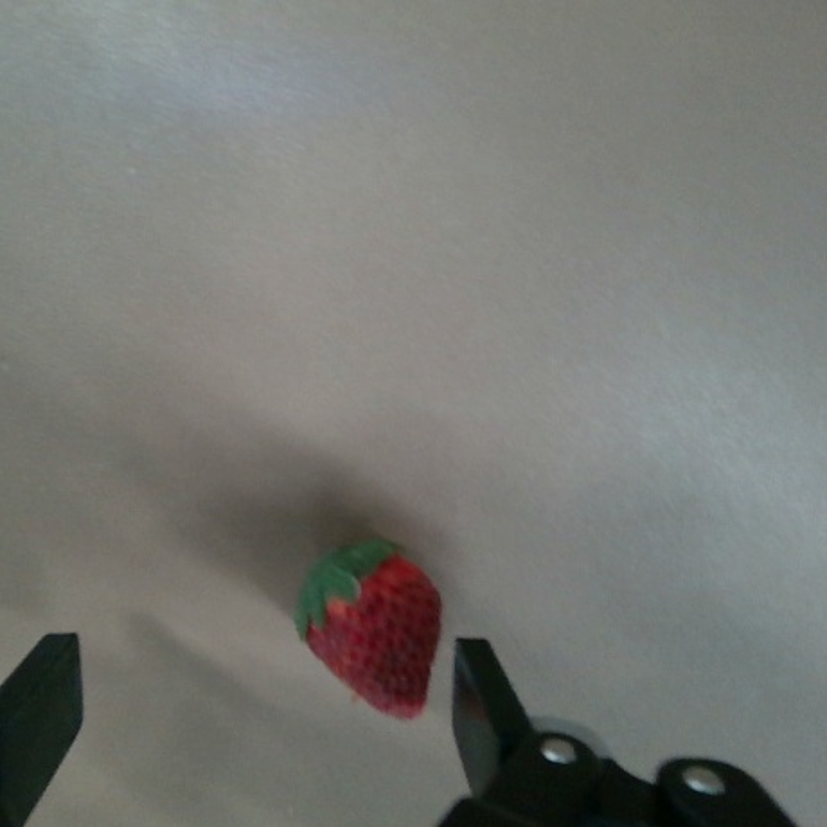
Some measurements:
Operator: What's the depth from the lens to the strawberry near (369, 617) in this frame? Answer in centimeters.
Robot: ~14.9cm
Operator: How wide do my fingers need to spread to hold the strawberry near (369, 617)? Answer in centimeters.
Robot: ~3.4cm
